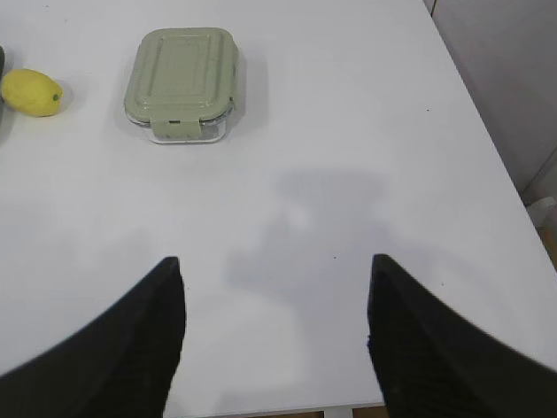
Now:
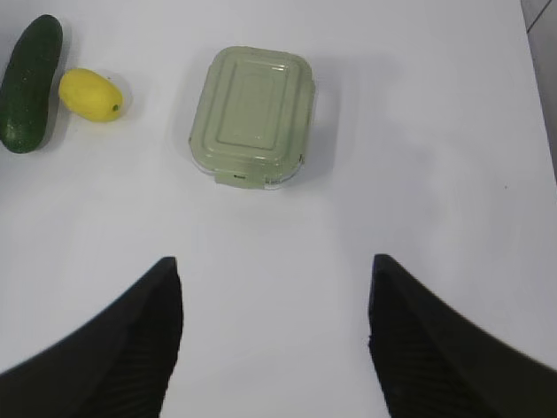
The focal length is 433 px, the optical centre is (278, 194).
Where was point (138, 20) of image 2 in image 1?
[75, 38]
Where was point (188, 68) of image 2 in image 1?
[124, 65]
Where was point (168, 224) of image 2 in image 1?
[116, 187]
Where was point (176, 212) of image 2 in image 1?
[123, 176]
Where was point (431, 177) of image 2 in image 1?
[359, 112]
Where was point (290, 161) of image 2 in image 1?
[220, 102]
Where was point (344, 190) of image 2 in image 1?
[281, 134]
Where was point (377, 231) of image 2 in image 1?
[317, 161]
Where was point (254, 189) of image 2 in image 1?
[195, 144]
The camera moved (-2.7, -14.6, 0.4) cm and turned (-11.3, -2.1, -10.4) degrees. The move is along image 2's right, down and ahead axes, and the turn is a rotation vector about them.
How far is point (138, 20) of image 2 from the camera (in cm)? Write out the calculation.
Same point in image 1: (75, 38)
Lens distortion: small
Without the rotation = (75, 38) rotated by (11.3, 2.1, 10.4) degrees = (116, -101)
Disparity in y = -101 - 20 = -121 px
Pixels from centre = -101 - 194 = -295 px
Depth = (focal length * move down - pixels from centre * move ahead) / disparity = (433 * (-14.6) - (-295) * 0.4) / (-121) = (-6321.8 - (-118)) / (-121) = -6203.8 / (-121) = 51.3 cm
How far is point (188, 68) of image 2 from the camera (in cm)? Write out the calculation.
Same point in image 1: (124, 65)
Lens distortion: small
Without the rotation = (124, 65) rotated by (11.3, 2.1, 10.4) degrees = (164, -60)
Disparity in y = -60 - 68 = -128 px
Pixels from centre = -60 - 194 = -254 px
Depth = (focal length * move down - pixels from centre * move ahead) / disparity = (433 * (-14.6) - (-254) * 0.4) / (-128) = (-6321.8 - (-101.6)) / (-128) = -6220.2 / (-128) = 48.6 cm
